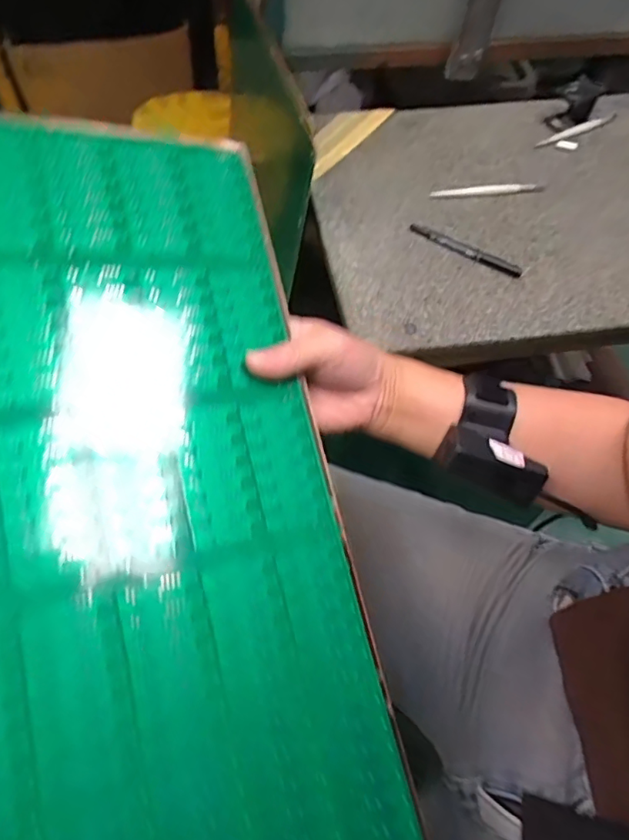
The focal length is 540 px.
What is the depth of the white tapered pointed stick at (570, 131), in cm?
82.0
